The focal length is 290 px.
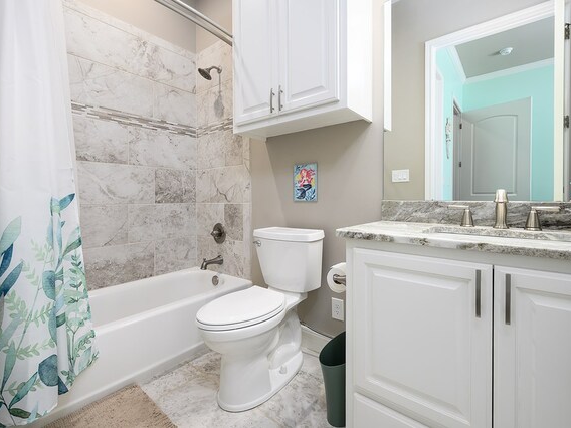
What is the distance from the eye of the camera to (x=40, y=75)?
1.11 meters

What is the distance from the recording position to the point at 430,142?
1469 millimetres

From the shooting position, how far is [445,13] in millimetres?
1402

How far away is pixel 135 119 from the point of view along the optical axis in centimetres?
218

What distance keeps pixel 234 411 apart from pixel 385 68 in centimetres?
188

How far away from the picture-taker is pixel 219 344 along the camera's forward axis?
1.28m

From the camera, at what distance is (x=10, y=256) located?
1013 mm

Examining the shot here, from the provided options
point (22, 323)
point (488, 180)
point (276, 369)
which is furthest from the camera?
point (276, 369)

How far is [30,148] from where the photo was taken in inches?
42.5

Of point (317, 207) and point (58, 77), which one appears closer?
point (58, 77)

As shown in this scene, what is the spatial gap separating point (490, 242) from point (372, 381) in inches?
25.5

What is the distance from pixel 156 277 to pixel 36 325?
3.88ft

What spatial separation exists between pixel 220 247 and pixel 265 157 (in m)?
0.85

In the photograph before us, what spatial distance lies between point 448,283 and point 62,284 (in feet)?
4.71

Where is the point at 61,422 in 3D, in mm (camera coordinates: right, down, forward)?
(-995, 928, 1289)

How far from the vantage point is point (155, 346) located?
162 cm

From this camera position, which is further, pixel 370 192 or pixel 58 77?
pixel 370 192

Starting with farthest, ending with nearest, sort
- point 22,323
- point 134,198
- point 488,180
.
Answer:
1. point 134,198
2. point 488,180
3. point 22,323

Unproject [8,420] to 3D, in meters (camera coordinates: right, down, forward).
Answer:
(-1.00, 0.75, 1.05)

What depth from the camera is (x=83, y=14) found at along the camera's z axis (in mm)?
1919

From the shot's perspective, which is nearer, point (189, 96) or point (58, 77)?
point (58, 77)

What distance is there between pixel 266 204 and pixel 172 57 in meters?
1.49

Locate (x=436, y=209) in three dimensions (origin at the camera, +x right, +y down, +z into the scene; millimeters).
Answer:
(735, -22, 1415)
